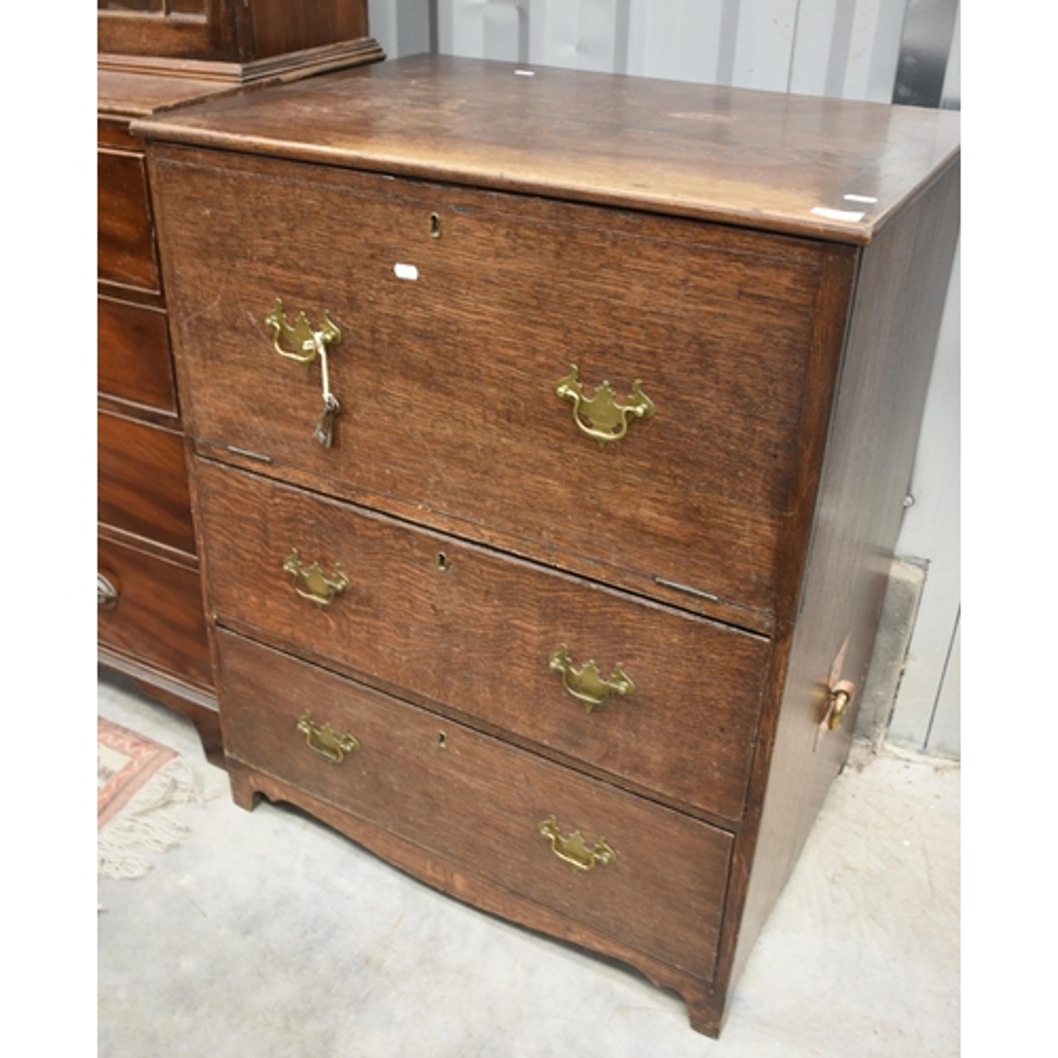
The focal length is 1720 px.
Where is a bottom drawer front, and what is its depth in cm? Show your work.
Location: (481, 805)
Endpoints: (223, 682), (718, 915)
Size in the image = sqrt((718 - 223)**2 + (915 - 682)**2) = 547 px
Real size ~ 64.3 cm
Distance from the camera = focal length * real size / size in the image = 1720 * 64.3 / 547 = 202.2 cm
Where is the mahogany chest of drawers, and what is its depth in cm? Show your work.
Location: (553, 472)
Endpoints: (502, 66), (705, 1031)
Size in the image = sqrt((705 - 502)**2 + (1031 - 66)**2) = 986 px
Real size ~ 103.9 cm
Distance from the camera = focal length * real size / size in the image = 1720 * 103.9 / 986 = 181.2 cm
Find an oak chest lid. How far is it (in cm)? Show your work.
Location: (593, 138)
Endpoints: (136, 125), (955, 157)
Size in the image = sqrt((955 - 136)**2 + (157 - 125)**2) = 820 px
Real size ~ 84.5 cm
Distance from the camera = focal length * real size / size in the image = 1720 * 84.5 / 820 = 177.2 cm
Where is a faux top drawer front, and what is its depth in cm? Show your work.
Location: (502, 365)
Endpoints: (172, 263), (800, 453)
Size in the image = sqrt((800 - 172)**2 + (453 - 263)**2) = 656 px
Real size ~ 65.8 cm
Distance from the camera = focal length * real size / size in the image = 1720 * 65.8 / 656 = 172.5 cm
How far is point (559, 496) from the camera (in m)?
1.757
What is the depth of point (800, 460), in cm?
161.2
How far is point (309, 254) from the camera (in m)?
1.790
